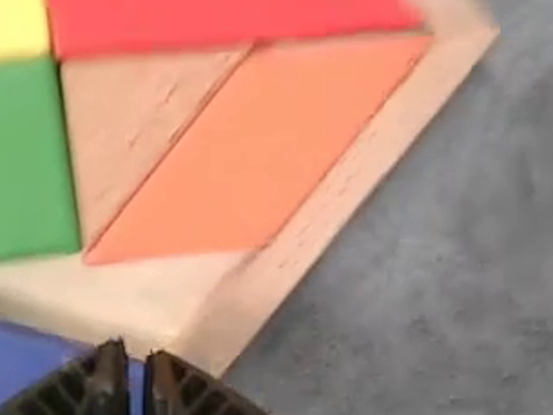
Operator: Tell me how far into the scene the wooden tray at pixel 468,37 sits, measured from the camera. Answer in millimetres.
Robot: 160 mm
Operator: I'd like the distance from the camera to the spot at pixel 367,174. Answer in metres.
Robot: 0.159 m
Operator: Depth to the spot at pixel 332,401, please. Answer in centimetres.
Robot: 17.3 cm
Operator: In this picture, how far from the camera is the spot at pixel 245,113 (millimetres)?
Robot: 150 mm
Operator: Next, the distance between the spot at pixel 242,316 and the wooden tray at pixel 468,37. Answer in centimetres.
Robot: 6.7 cm
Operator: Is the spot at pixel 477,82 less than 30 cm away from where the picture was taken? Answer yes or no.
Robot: Yes
